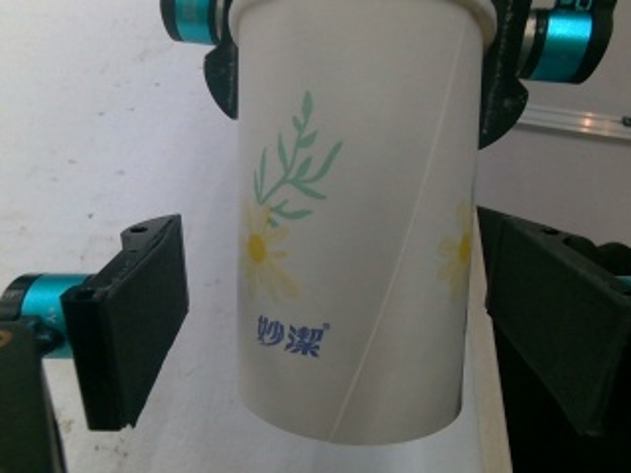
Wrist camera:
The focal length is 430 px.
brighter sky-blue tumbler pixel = not found
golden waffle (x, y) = not in view
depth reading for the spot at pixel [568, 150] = 1.144m
